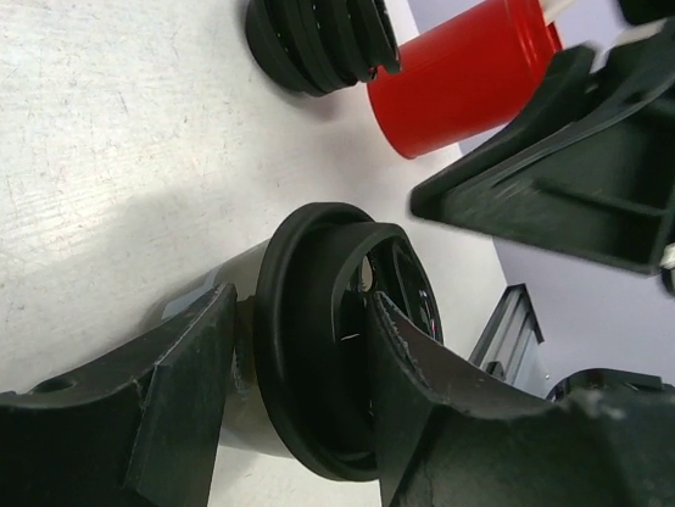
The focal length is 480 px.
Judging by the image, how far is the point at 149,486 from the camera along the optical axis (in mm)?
75

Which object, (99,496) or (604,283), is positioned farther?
(604,283)

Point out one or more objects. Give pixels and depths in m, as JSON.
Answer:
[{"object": "red cup", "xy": [462, 67], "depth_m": 0.402}]

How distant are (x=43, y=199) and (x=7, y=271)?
0.031 m

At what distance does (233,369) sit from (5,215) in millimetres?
102

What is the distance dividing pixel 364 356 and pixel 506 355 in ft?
1.623

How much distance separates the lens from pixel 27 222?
0.557 feet

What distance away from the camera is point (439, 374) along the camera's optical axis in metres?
0.084

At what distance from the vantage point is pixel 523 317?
0.689m

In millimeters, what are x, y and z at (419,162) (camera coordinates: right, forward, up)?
(86, 507, 95)

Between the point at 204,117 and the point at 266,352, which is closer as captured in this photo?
the point at 266,352

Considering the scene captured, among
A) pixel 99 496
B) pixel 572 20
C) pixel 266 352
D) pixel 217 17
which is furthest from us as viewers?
pixel 572 20

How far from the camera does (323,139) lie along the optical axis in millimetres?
356

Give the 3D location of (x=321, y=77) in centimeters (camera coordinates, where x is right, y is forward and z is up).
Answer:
(-1.1, 30.3, 11.2)

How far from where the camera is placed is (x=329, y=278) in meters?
0.132

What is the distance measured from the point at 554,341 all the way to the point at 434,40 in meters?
0.495

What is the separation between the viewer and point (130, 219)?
0.206 meters

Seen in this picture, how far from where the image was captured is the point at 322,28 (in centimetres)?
28.3
